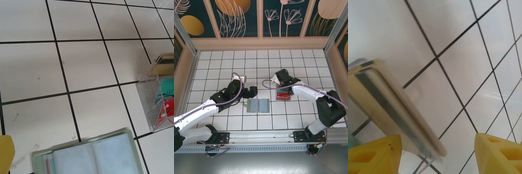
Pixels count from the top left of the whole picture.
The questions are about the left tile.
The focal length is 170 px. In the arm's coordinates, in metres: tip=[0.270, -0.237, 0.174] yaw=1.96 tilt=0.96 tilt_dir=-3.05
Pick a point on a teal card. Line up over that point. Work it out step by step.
Teal card: pixel (173, 88)
Where the gripper would land: (49, 153)
Error right in the image: about 0.198 m
Error up in the image: about 0.111 m
Image right, in the arm's axes = (cos(yaw), sin(yaw)) = (cos(1.96), sin(1.96)) = (-0.379, 0.925)
Image up, in the arm's axes = (-sin(yaw), cos(yaw)) = (-0.925, -0.379)
Move = error right * image right + error up * image up = 0.198 * (-0.379, 0.925) + 0.111 * (-0.925, -0.379) = (-0.178, 0.141) m
Target = tip + move = (0.270, -0.237) + (-0.178, 0.141) = (0.092, -0.096) m
Distance to move = sqrt((-0.178)^2 + 0.141^2) = 0.227 m
Lined up before the move (within 0.02 m)? 0.227 >= 0.02, so no
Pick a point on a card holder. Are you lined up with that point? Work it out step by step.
Card holder: pixel (90, 162)
Where the gripper would land: (49, 153)
Error right in the image: about 0.060 m
Error up in the image: about -0.010 m
Image right, in the arm's axes = (cos(yaw), sin(yaw)) = (cos(1.96), sin(1.96)) = (-0.379, 0.925)
Image up, in the arm's axes = (-sin(yaw), cos(yaw)) = (-0.925, -0.379)
Move = error right * image right + error up * image up = 0.060 * (-0.379, 0.925) + (-0.010) * (-0.925, -0.379) = (-0.013, 0.059) m
Target = tip + move = (0.270, -0.237) + (-0.013, 0.059) = (0.257, -0.178) m
Distance to move = sqrt((-0.013)^2 + 0.059^2) = 0.060 m
Lined up (within 0.02 m)? 0.060 >= 0.02, so no
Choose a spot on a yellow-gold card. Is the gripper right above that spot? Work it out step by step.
Yellow-gold card: pixel (171, 66)
Where the gripper would land: (49, 153)
Error right in the image: about 0.190 m
Error up in the image: about 0.147 m
Image right, in the arm's axes = (cos(yaw), sin(yaw)) = (cos(1.96), sin(1.96)) = (-0.379, 0.925)
Image up, in the arm's axes = (-sin(yaw), cos(yaw)) = (-0.925, -0.379)
Move = error right * image right + error up * image up = 0.190 * (-0.379, 0.925) + 0.147 * (-0.925, -0.379) = (-0.208, 0.120) m
Target = tip + move = (0.270, -0.237) + (-0.208, 0.120) = (0.062, -0.117) m
Distance to move = sqrt((-0.208)^2 + 0.120^2) = 0.240 m
Lined up (within 0.02 m)? 0.240 >= 0.02, so no
